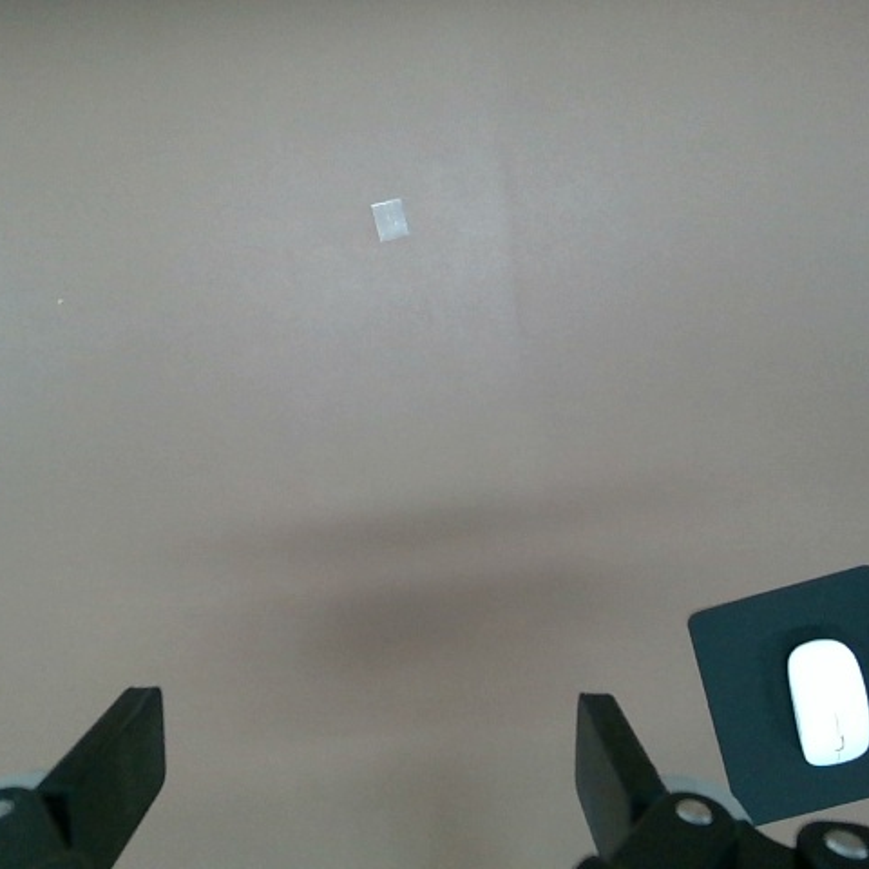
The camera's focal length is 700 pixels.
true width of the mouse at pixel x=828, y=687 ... 6 centimeters
